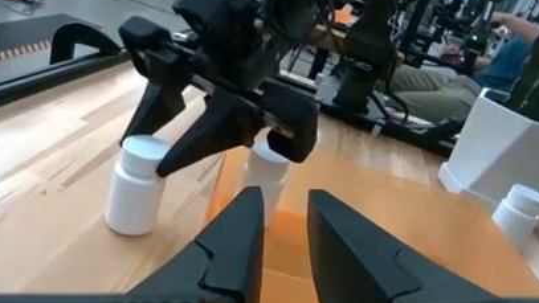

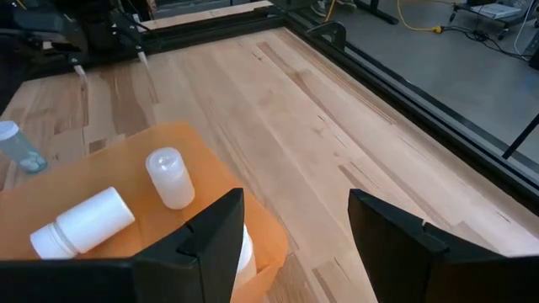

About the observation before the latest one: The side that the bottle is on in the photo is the left.
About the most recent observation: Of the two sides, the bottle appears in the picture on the left.
